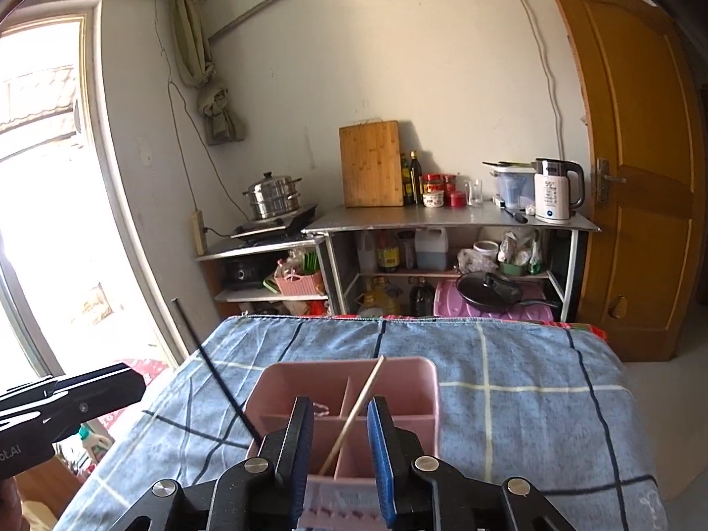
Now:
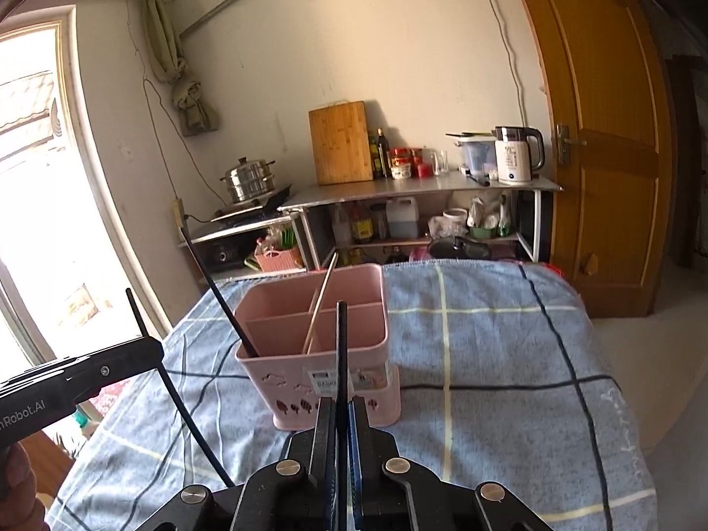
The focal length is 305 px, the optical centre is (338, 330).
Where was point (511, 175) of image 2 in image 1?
[549, 212]
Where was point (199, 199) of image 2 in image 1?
[220, 212]
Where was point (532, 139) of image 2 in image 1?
[573, 175]
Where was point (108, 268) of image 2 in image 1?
[122, 274]
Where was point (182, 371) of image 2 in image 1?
[186, 426]
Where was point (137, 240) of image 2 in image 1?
[152, 251]
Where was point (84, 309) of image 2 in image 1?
[98, 308]
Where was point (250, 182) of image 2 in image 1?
[274, 199]
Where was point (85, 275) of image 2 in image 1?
[100, 275]
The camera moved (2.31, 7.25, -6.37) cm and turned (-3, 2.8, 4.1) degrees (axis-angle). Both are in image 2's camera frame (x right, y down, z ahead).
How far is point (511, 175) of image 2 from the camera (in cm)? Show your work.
Same point in image 1: (549, 212)
Lens distortion: too large to triangulate
Estimated depth ≈ 91.4 cm
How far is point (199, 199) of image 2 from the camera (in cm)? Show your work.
Same point in image 1: (220, 212)
Lens distortion: too large to triangulate
Estimated depth ≈ 153.4 cm
